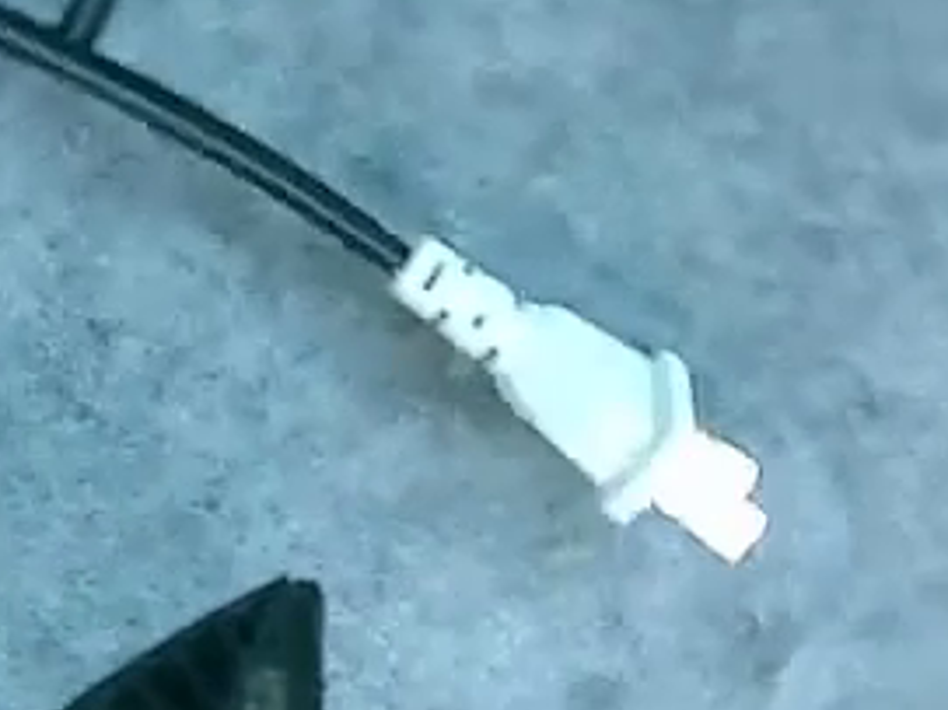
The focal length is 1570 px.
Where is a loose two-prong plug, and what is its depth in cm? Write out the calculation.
Pixel: (582, 410)
Edges: (544, 435), (634, 348)
Apparent size = √((634 − 544)² + (435 − 348)²) = 125 px
Real size ≈ 1.5 cm
Depth = focal length × real size ÷ apparent size = 1570 × 1.5 ÷ 125 = 18.8 cm
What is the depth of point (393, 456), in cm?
20.6
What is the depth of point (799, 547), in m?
0.213
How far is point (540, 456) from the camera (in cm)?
20.6
